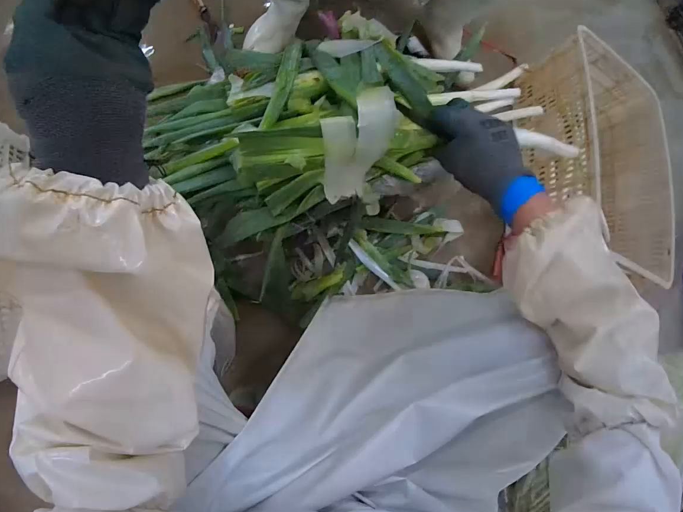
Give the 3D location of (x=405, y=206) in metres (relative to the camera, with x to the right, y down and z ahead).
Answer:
(0.141, -0.108, 0.781)

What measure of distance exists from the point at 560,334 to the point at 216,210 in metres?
0.484

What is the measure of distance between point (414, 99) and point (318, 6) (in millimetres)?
533

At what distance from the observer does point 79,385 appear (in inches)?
6.10

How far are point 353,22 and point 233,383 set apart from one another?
72.6 centimetres

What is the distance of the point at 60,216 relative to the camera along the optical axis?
112 mm

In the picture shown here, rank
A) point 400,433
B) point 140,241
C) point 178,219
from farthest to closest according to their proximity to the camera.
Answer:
point 400,433 → point 178,219 → point 140,241

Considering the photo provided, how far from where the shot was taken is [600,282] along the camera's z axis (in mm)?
250

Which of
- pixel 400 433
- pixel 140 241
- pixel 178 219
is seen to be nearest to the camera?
pixel 140 241

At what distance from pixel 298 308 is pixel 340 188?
337 mm

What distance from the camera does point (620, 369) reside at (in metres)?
0.220

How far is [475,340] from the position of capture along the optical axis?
1.259 ft

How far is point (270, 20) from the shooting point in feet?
2.312

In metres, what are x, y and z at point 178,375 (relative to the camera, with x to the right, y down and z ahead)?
(-0.101, 0.075, 0.202)

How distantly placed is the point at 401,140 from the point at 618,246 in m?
0.899

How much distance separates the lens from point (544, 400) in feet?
1.076

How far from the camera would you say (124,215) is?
5.09 inches

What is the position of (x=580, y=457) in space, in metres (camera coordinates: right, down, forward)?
(0.195, 0.155, 0.208)

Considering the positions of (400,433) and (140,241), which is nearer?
(140,241)

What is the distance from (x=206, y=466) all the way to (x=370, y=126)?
1.249ft

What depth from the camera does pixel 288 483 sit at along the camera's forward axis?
1.038 ft

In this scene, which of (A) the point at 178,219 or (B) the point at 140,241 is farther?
(A) the point at 178,219
